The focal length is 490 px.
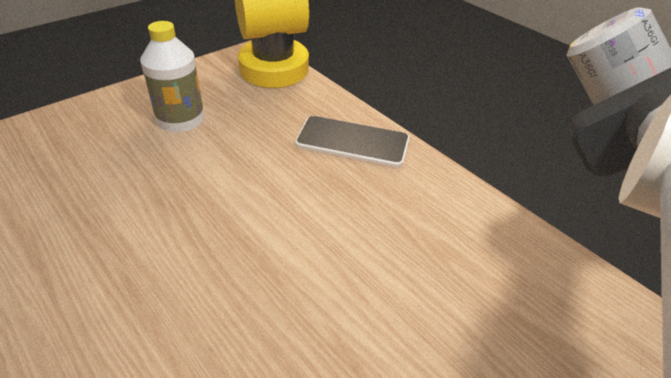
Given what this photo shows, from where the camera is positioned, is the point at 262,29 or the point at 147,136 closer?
the point at 147,136

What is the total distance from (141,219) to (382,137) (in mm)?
325

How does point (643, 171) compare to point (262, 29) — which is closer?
point (643, 171)

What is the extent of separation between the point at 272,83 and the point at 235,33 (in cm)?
190.3

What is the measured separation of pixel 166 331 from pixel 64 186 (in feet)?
0.842

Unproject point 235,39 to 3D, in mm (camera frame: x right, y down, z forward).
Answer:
(-501, -749, 2459)

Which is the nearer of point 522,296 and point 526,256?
point 522,296

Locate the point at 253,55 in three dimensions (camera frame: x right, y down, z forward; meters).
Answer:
(-0.129, -0.209, 0.772)

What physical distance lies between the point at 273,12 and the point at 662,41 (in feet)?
1.576

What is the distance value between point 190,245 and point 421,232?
0.257 metres

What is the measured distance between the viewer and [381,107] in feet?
6.767

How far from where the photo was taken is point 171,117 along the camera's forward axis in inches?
26.02

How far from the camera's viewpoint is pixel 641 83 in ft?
1.253

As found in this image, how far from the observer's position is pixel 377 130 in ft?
2.246

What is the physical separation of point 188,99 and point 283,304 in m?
0.323

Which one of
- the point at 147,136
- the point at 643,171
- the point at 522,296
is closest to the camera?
the point at 643,171

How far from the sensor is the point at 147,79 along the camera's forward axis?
63.2 centimetres

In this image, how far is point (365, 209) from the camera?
583mm

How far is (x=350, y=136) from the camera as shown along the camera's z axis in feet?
2.205

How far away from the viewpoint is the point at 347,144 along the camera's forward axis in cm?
66.0

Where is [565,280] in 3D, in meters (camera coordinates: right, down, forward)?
(0.243, 0.097, 0.517)

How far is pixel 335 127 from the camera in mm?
686

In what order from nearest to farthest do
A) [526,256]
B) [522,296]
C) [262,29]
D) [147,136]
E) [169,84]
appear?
[522,296] < [526,256] < [169,84] < [147,136] < [262,29]
